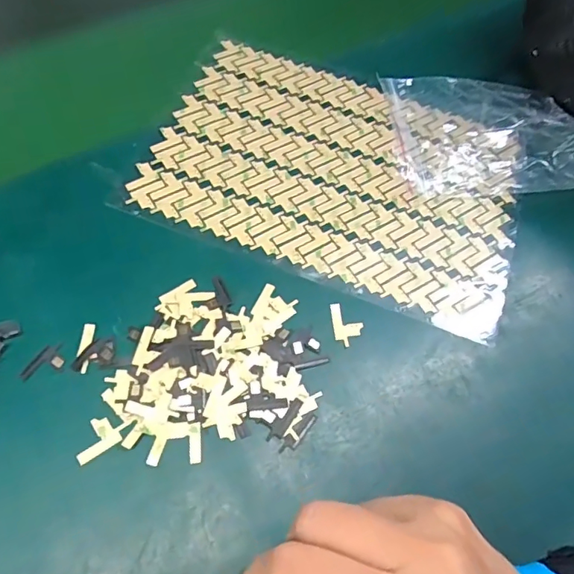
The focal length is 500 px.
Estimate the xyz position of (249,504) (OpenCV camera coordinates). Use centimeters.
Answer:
(-1.8, 10.5, 24.1)

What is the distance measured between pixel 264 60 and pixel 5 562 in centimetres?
35.3

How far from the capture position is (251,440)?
0.252m

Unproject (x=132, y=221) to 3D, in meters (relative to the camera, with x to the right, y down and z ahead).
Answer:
(-0.095, -0.040, 0.306)

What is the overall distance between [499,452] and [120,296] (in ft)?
0.736

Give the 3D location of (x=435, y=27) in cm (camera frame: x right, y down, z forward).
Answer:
(15.3, -26.7, 51.3)

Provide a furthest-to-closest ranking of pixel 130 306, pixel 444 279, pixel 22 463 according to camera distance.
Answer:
pixel 444 279 → pixel 130 306 → pixel 22 463

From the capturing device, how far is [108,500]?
0.777ft

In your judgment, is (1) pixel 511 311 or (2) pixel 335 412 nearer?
(2) pixel 335 412

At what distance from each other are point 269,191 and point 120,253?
10.2 centimetres

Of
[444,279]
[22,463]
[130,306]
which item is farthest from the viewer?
[444,279]

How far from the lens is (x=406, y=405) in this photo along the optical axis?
0.881 ft

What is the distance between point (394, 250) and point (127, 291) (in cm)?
16.4

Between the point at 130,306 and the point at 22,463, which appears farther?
the point at 130,306

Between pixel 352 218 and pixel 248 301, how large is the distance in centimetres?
9.0

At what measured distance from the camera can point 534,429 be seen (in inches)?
10.78

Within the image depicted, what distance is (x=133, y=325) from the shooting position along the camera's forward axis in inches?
10.80

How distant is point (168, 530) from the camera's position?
0.764 ft

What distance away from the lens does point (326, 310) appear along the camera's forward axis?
0.953 feet

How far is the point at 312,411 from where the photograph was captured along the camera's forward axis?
263mm

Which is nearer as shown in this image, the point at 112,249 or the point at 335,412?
the point at 335,412

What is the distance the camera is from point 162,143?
333 mm

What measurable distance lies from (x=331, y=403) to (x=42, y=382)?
0.152 meters
